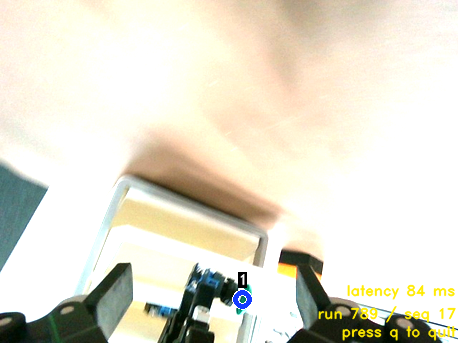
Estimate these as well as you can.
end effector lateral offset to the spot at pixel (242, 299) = Right: 2.3 cm.
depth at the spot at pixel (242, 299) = 31.4 cm.
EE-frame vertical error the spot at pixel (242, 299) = Down: 9.2 cm.
